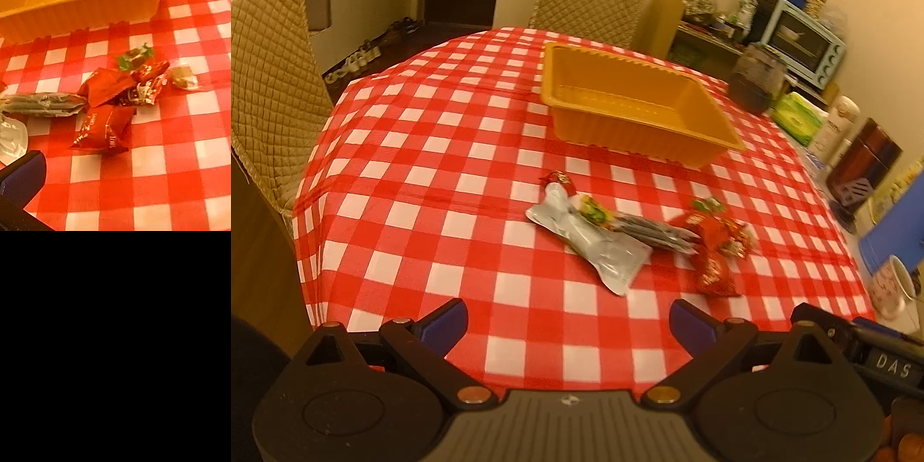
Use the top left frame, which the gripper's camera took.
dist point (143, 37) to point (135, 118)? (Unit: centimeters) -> Around 12.8 cm
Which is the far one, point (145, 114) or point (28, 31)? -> Point (28, 31)
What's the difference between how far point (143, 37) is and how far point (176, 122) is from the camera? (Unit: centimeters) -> Around 9.6 cm
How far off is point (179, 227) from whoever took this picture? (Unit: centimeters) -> Around 22.7 cm
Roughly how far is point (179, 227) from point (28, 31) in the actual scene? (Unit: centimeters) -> Around 32.2 cm
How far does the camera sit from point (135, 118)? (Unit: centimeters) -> Around 30.5 cm
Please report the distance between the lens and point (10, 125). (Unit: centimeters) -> Around 30.4 cm
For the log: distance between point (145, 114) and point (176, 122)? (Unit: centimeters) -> Around 3.2 cm
